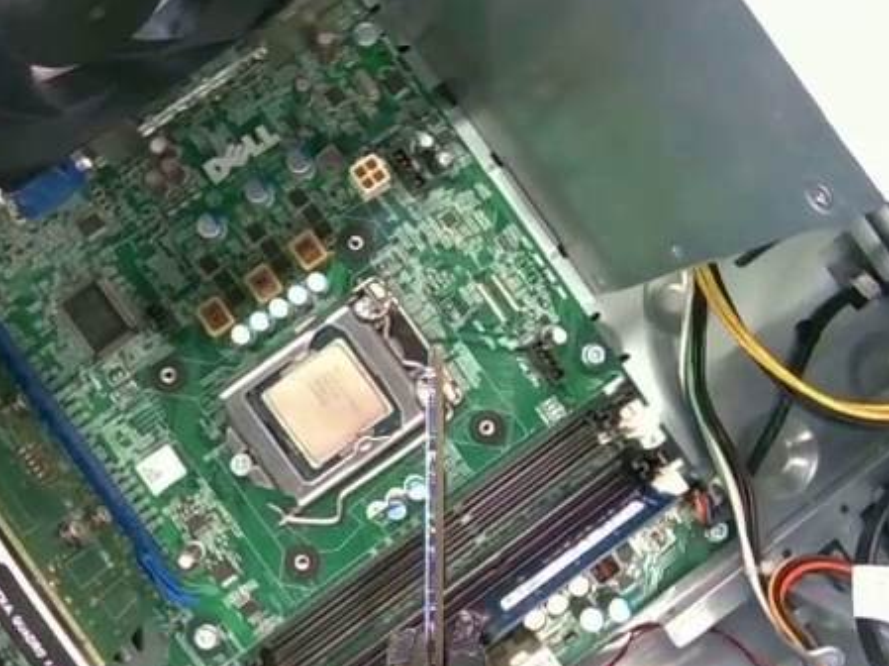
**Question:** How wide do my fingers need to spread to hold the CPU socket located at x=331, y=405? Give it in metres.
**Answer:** 0.047 metres

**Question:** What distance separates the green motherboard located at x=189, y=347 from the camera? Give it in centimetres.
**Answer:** 25.8 centimetres

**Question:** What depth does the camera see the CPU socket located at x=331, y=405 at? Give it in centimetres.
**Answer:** 25.4 centimetres

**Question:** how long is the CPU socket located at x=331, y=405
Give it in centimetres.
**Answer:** 6.7 centimetres

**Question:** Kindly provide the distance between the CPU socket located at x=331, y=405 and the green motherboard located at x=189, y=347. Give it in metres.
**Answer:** 0.051 metres

